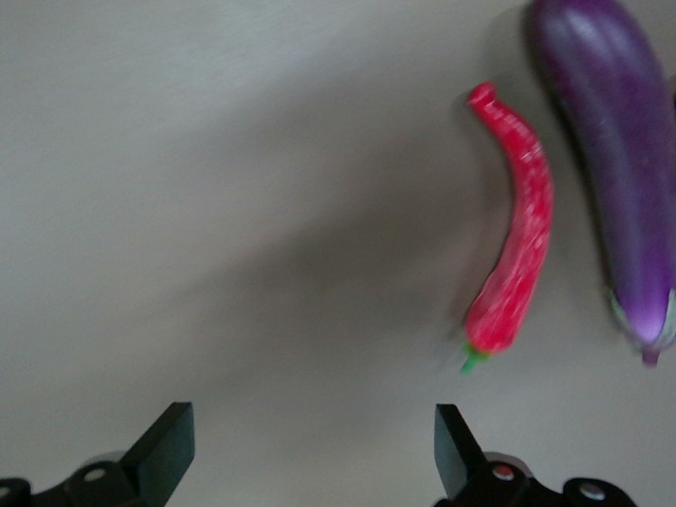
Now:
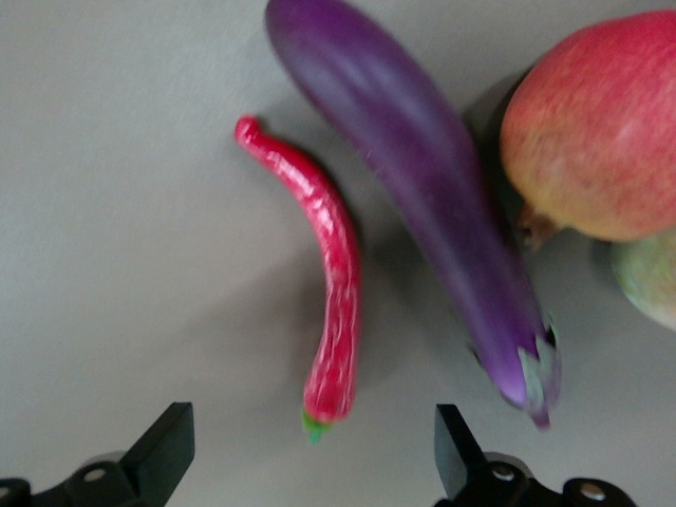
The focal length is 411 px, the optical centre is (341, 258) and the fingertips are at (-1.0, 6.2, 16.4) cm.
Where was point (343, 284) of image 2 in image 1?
[540, 232]
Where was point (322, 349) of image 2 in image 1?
[505, 287]
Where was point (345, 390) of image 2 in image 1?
[516, 323]
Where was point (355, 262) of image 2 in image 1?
[552, 214]
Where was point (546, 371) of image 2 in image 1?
out of view
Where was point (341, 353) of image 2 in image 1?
[523, 290]
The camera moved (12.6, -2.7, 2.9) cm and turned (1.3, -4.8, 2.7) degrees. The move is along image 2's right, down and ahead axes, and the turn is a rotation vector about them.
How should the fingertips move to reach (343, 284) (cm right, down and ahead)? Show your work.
In image 1: (540, 232)
Lens distortion: small
With the camera's turn undone = (540, 232) rotated by (-1.3, 4.8, -2.7) degrees = (583, 230)
Disparity in x = 583 - 343 = 240 px
Pixels from centre = 583 - 341 = 242 px
Depth = (focal length × move right - pixels from centre × move ahead) / disparity = (411 × 12.6 - 242 × 2.9) / 240 = (5178.6 - 701.8) / 240 = 4476.8 / 240 = 18.7 cm
Right of the camera = (x - centre x) × depth / focal length = (343 - 341) × 18.7 / 411 = 0.1 cm
Down from the camera = (y - centre y) × depth / focal length = (284 - 258) × 18.7 / 411 = 1.2 cm
From the fingertips = (right, down, depth) - fingertips = (0.1, 1.2, 18.7) - (-1.0, 6.2, 16.4) = (1.1, -5.0, 2.3) cm
Is that point where the fingertips would close? no
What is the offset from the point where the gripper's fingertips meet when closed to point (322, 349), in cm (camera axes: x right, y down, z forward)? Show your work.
In image 1: (505, 287)
Lens distortion: small
With the camera's turn undone = (505, 287) rotated by (-1.3, 4.8, -2.7) degrees = (548, 289)
Disparity in x = 548 - 322 = 226 px
Pixels from centre = 548 - 341 = 207 px
Depth = (focal length × move right - pixels from centre × move ahead) / disparity = (411 × 12.6 - 207 × 2.9) / 226 = (5178.6 - 600.3) / 226 = 4578.3 / 226 = 20.3 cm
Right of the camera = (x - centre x) × depth / focal length = (322 - 341) × 20.3 / 411 = -0.9 cm
Down from the camera = (y - centre y) × depth / focal length = (349 - 258) × 20.3 / 411 = 4.5 cm
From the fingertips = (right, down, depth) - fingertips = (-0.9, 4.5, 20.3) - (-1.0, 6.2, 16.4) = (0.1, -1.7, 3.9) cm
Is that point where the fingertips would close? no
